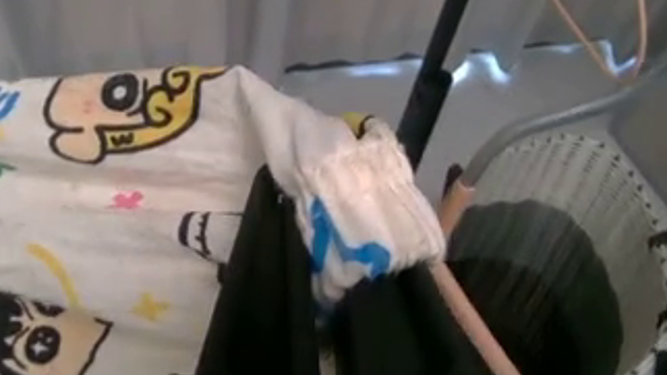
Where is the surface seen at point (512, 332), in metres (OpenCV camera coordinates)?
(0.336, 0.277, 1.328)

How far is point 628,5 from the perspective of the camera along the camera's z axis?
6.246 feet

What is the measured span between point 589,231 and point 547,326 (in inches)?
8.27

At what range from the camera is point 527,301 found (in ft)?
4.37

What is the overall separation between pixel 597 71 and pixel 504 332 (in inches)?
38.37

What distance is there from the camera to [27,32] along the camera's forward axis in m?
1.40

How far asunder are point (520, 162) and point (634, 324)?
0.29 metres

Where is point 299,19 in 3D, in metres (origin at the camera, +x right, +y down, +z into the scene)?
(-0.085, -0.403, 1.626)

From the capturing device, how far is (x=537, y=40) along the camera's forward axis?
195.8 centimetres

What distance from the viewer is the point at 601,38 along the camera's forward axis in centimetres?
199.7

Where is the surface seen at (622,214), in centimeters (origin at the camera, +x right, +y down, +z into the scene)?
(44.6, 4.3, 111.0)

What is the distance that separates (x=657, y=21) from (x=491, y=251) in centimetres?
101.2

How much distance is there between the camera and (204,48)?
158.0 cm

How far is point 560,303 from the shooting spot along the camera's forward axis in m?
1.27

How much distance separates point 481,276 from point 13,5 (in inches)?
43.22

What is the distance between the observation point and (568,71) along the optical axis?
1.96 m

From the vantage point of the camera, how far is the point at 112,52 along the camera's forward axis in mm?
1549
